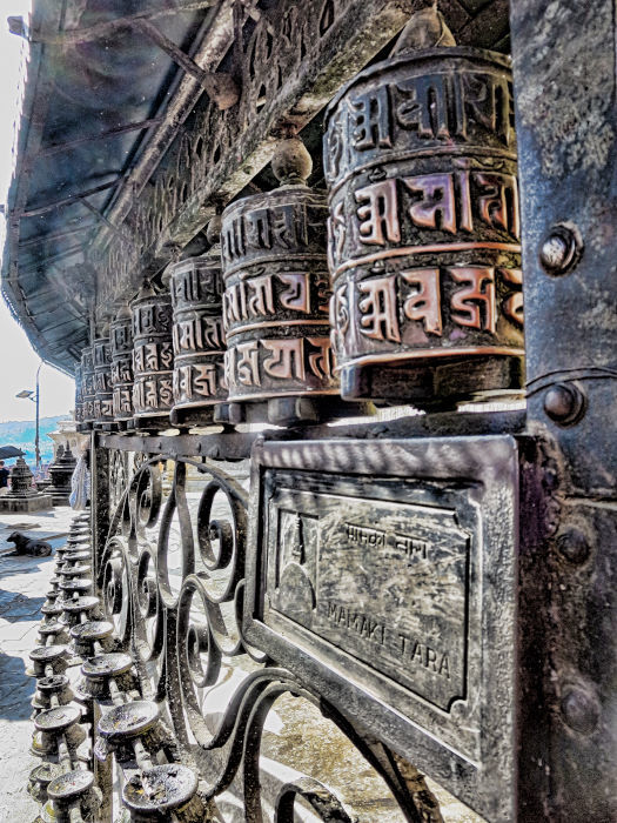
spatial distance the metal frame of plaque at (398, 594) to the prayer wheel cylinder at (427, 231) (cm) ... 24
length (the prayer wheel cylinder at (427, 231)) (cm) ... 23
